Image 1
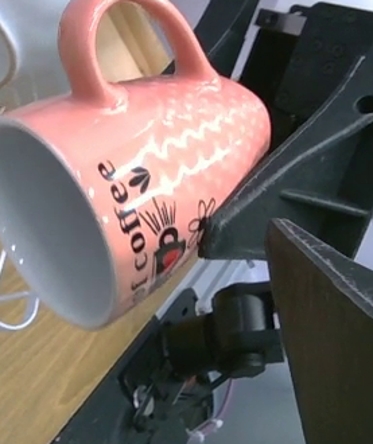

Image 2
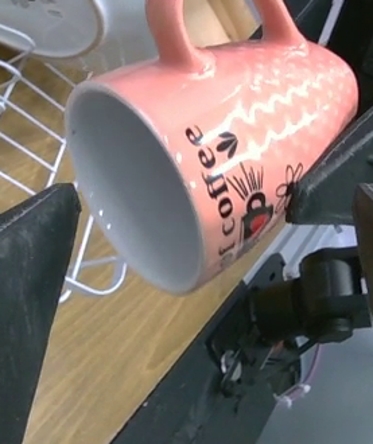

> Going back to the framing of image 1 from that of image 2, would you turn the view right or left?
right
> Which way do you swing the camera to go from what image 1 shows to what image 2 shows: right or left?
left
